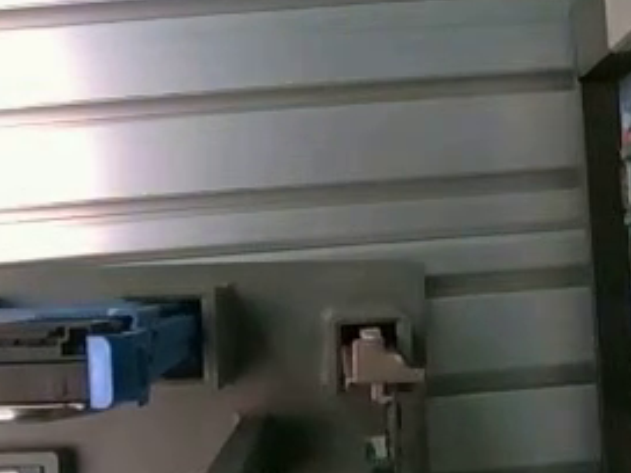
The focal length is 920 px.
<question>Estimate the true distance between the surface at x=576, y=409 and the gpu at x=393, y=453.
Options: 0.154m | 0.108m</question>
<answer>0.108m</answer>
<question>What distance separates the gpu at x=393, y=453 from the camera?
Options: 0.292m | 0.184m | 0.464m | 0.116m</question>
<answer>0.292m</answer>
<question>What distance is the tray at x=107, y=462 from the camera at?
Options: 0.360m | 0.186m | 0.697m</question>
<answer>0.360m</answer>
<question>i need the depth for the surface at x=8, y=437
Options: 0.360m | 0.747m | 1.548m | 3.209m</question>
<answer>0.360m</answer>
